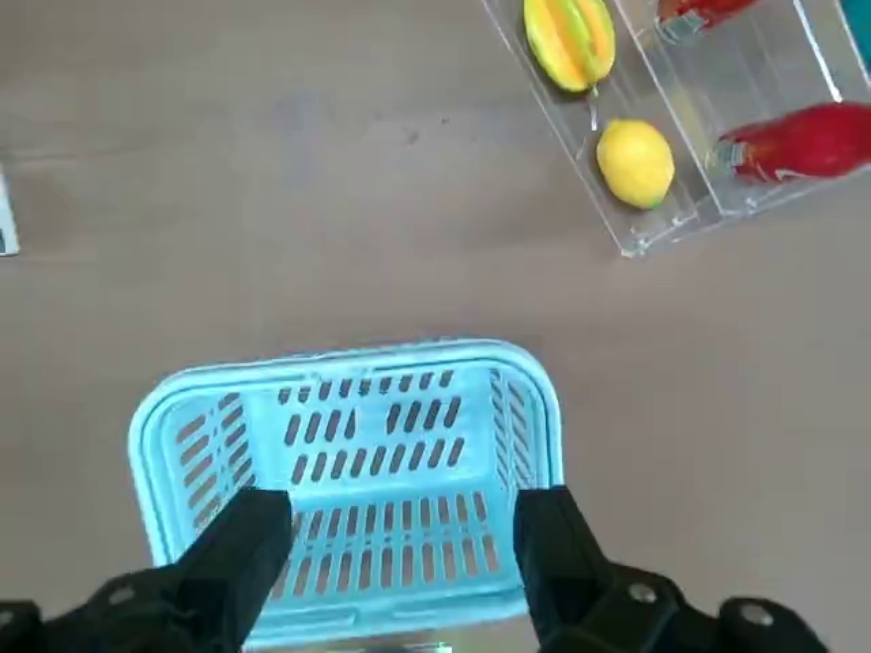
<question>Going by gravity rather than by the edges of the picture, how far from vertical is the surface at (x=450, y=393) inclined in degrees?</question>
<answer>About 89°.</answer>
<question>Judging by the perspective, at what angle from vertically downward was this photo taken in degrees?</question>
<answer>About 11°.</answer>
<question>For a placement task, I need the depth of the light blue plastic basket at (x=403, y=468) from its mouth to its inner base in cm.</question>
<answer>About 17.9 centimetres.</answer>
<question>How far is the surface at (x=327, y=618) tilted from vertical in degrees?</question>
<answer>About 19°.</answer>
